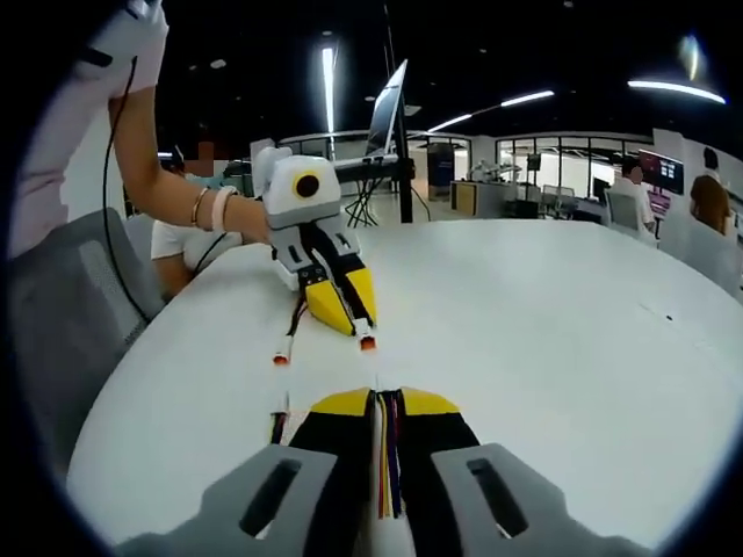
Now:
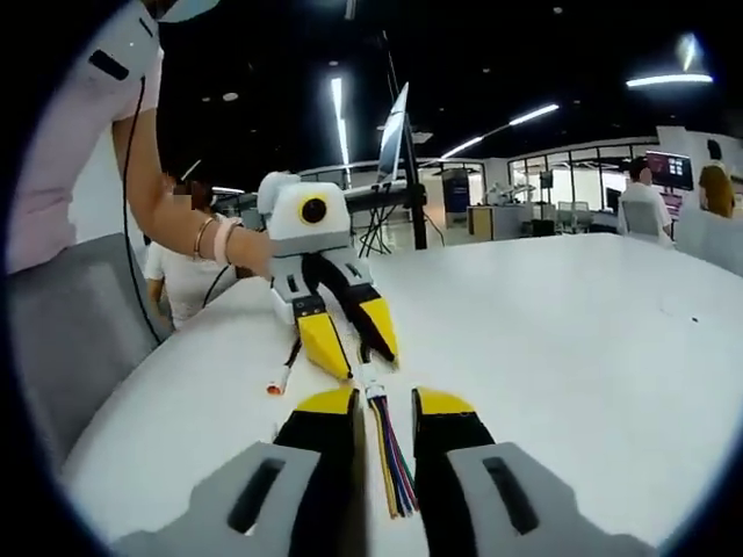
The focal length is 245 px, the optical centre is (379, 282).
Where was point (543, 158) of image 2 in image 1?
[532, 140]
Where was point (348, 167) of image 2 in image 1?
[333, 136]
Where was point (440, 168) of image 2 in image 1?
[426, 141]
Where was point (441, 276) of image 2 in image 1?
[429, 251]
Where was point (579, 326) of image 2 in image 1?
[559, 308]
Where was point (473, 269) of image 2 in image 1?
[459, 246]
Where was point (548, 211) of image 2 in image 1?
[533, 193]
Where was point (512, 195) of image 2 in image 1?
[497, 174]
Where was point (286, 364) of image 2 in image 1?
[288, 335]
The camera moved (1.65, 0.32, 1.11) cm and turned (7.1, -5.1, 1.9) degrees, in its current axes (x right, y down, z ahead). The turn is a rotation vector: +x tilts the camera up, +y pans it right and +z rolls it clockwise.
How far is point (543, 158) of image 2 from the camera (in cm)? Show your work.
Same point in image 1: (532, 140)
Lens distortion: too large to triangulate
Depth ≈ 441.0 cm
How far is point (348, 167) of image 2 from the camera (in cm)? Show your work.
Same point in image 1: (333, 136)
Lens distortion: too large to triangulate
Depth ≈ 510.3 cm
